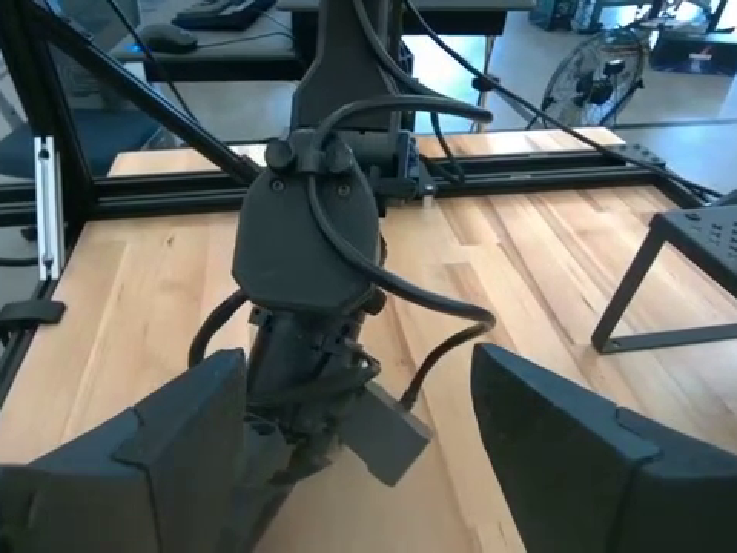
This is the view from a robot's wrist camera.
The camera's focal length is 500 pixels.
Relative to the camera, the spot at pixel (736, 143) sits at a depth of 275.6cm.
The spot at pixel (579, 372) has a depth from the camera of 42.8cm.
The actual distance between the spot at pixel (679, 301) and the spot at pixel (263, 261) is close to 45.5cm.
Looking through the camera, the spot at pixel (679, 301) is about 50.2cm away.
